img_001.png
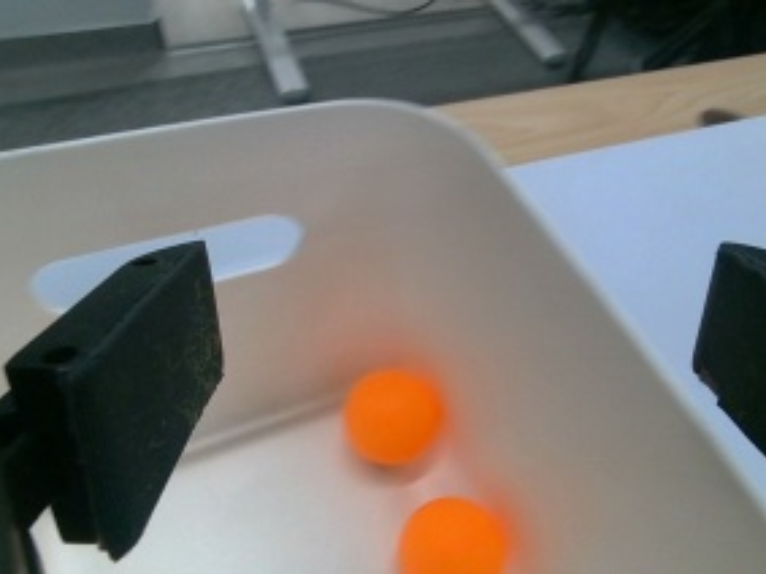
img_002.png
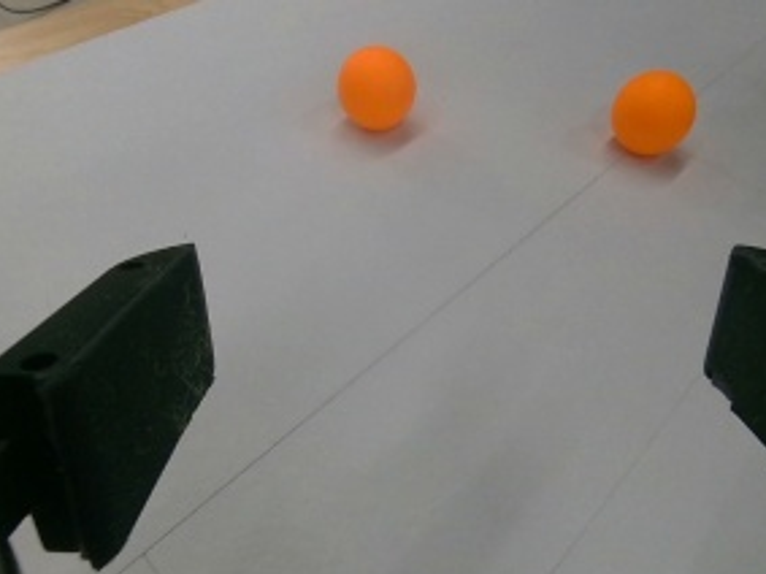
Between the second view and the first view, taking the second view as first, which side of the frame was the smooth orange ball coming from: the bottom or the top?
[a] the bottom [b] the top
b
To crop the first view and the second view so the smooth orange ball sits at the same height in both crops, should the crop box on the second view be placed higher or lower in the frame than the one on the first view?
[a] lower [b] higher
b
